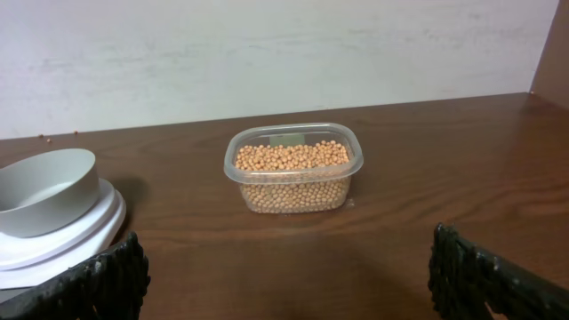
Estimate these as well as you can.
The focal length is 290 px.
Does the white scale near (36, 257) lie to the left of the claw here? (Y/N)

Y

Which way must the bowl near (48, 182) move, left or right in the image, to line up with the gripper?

right

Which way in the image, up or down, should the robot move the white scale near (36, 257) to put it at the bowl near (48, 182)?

up

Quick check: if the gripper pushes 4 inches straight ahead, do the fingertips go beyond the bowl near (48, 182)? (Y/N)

N

